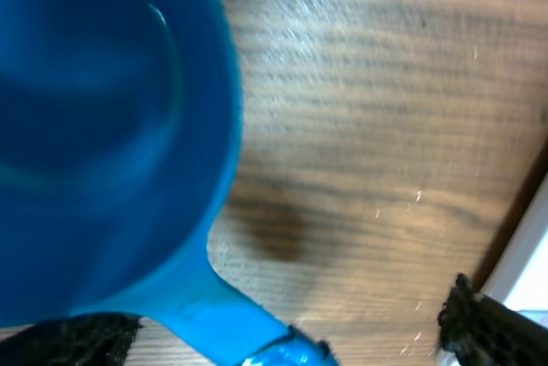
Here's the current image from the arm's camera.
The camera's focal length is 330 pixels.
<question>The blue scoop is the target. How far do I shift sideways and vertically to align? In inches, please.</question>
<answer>left by 2 inches; up by 2 inches</answer>
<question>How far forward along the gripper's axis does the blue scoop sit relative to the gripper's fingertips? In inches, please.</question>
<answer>1 inch</answer>
